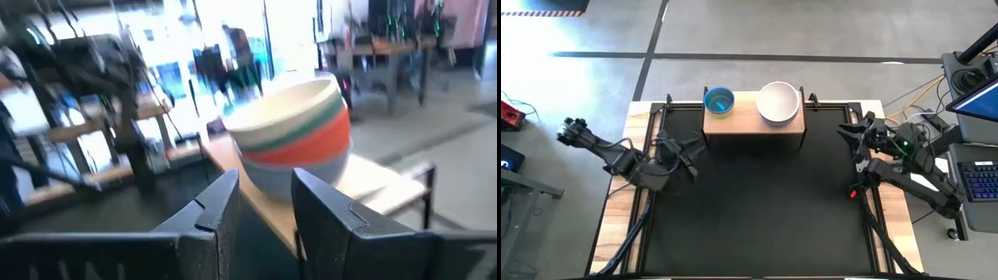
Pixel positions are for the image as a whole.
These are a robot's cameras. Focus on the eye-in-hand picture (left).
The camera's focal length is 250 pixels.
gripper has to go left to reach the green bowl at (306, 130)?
no
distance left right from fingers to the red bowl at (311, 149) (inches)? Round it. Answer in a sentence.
In the left-right direction, the red bowl at (311, 149) is displaced from the claw by 2 inches to the right.
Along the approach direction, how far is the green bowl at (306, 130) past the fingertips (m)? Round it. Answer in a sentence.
The fingertips would draw even with the green bowl at (306, 130) after a forward move of 0.15 meters.
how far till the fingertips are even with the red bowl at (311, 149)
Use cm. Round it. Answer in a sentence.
Along where the gripper points, the separation between its tips and the red bowl at (311, 149) is 15 centimeters.
